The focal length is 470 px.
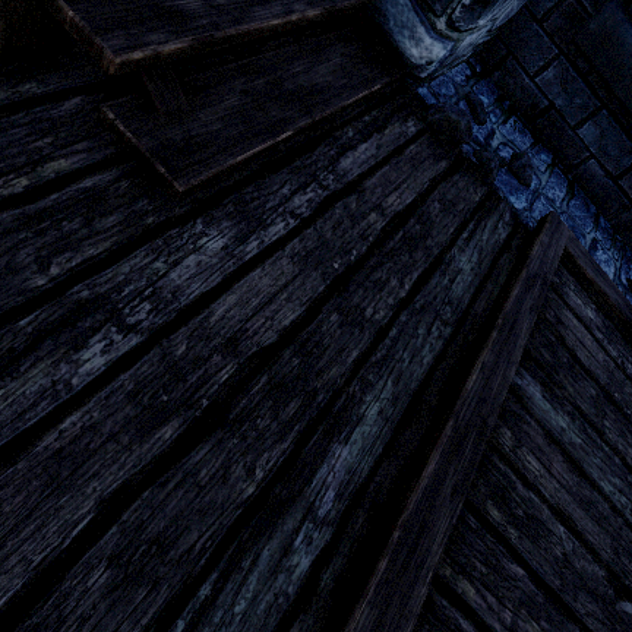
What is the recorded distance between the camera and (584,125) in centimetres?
312

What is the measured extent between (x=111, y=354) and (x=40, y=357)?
16cm

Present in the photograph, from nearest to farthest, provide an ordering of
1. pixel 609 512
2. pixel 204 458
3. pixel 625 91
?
pixel 204 458 → pixel 609 512 → pixel 625 91

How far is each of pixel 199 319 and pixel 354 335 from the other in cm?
56

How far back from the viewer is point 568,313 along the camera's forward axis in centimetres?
239

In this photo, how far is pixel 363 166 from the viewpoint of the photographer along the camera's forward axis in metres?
2.12

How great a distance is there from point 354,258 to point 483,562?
3.77ft

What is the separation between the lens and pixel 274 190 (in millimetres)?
1768

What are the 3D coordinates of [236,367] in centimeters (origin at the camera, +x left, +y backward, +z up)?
(23, -140, -15)

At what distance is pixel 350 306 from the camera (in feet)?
5.67

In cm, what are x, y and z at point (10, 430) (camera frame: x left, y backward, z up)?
(66, -107, -25)

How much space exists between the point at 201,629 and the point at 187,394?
1.81 ft

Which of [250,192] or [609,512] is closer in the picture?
[250,192]

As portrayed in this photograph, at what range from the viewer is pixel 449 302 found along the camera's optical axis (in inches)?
80.6

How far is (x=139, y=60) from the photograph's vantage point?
1.38 meters

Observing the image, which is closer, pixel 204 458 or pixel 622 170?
pixel 204 458

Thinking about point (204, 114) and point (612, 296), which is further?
point (612, 296)

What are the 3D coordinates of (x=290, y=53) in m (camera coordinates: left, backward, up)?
(0.10, -2.04, 1.14)

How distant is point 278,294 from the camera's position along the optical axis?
5.20 ft

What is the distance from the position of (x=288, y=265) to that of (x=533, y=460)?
121cm

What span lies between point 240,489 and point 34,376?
0.57 meters

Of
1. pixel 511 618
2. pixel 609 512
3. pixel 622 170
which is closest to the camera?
pixel 511 618

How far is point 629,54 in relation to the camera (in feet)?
8.61
